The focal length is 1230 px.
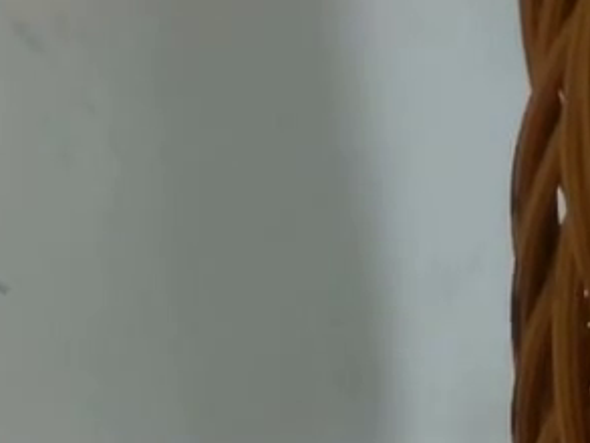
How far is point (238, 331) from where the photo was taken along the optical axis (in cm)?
32.4

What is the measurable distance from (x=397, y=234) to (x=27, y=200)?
124 millimetres

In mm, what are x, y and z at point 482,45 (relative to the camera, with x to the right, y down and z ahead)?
(59, -55, 400)

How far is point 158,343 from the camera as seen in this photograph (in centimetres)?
30.3

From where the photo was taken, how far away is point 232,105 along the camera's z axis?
1.093 feet

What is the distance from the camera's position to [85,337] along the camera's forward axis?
29.0 centimetres

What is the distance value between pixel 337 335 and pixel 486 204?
76mm

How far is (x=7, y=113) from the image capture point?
283mm

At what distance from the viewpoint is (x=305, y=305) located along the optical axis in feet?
1.118

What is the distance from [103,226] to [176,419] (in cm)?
5.2

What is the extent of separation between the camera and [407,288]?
1.202 ft

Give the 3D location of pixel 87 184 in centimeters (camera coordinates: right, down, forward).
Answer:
(-4.9, -0.9, 29.4)

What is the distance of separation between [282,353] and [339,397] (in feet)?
0.077

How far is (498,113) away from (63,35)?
0.160 metres

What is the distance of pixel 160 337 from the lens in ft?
0.997

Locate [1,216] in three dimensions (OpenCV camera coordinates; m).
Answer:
(-0.067, -0.001, 0.279)

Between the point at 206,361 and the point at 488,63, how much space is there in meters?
0.147

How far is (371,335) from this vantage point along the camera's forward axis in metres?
0.355
